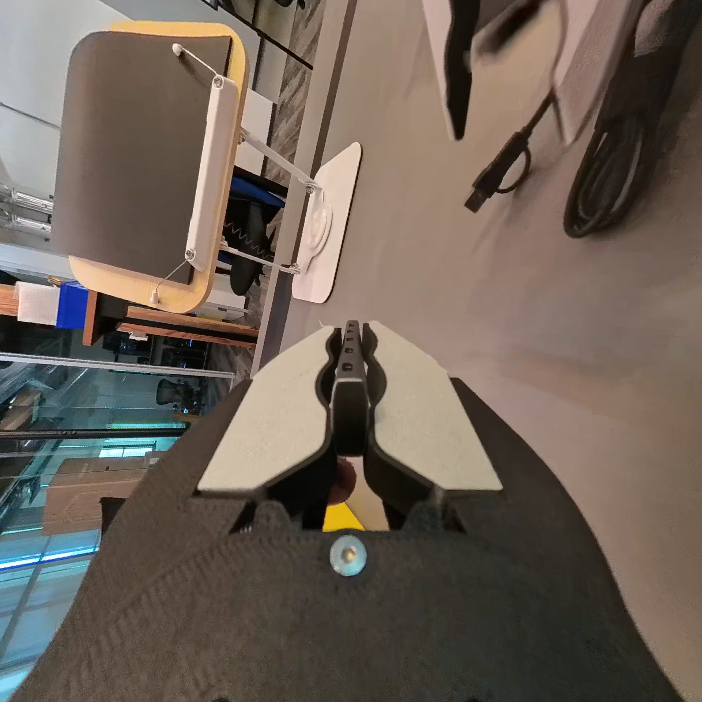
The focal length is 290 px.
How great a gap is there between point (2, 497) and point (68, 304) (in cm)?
503.1

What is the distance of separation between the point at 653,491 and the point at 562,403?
49 millimetres

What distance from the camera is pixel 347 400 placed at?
0.072m

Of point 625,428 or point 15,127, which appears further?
point 15,127

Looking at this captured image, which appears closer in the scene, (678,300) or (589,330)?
(678,300)

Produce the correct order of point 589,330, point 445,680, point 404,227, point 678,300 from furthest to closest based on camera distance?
point 404,227
point 589,330
point 678,300
point 445,680

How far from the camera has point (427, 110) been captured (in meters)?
0.292

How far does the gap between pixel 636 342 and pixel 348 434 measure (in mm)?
153

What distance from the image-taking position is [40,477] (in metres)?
3.944

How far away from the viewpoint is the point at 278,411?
0.082 meters

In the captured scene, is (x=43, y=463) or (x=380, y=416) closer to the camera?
(x=380, y=416)

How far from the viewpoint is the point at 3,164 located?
309.0 cm

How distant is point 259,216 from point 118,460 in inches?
131.50

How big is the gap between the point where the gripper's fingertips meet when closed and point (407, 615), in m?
0.112

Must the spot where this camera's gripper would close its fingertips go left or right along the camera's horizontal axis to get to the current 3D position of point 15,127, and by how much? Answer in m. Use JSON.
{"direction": "left", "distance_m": 3.499}

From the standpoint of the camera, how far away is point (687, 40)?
0.449 ft

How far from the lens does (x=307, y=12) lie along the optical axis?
3.435 metres

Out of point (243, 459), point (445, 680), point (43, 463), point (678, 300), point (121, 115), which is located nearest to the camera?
point (445, 680)

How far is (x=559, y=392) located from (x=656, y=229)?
89 millimetres

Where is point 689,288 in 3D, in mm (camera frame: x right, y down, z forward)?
(147, -27, 127)

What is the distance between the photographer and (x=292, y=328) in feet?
1.759

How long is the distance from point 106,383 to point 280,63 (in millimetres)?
5481

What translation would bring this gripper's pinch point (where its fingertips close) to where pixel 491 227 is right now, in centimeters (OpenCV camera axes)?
(10.2, -7.9, 7.1)

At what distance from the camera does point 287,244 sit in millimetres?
627

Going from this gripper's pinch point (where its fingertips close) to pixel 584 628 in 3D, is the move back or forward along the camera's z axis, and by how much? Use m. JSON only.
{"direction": "back", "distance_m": 0.101}

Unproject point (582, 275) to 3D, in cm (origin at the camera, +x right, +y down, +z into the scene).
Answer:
(12.8, -4.2, 16.2)

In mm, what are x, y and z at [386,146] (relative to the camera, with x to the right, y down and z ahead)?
(42, -241, 348)
